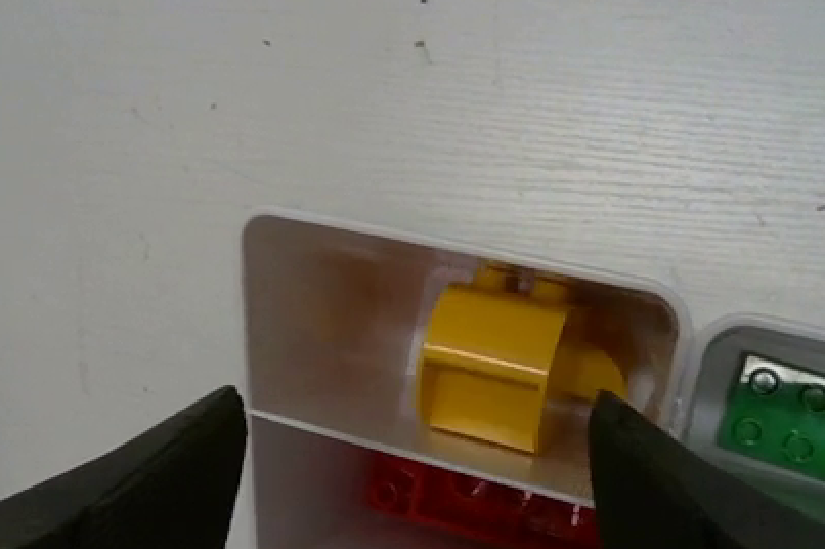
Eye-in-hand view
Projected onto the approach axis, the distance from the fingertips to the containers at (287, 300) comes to forty-three millimetres.
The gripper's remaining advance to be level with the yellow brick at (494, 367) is thirty-one millimetres.
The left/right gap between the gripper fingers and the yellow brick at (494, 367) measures seventeen millimetres right.
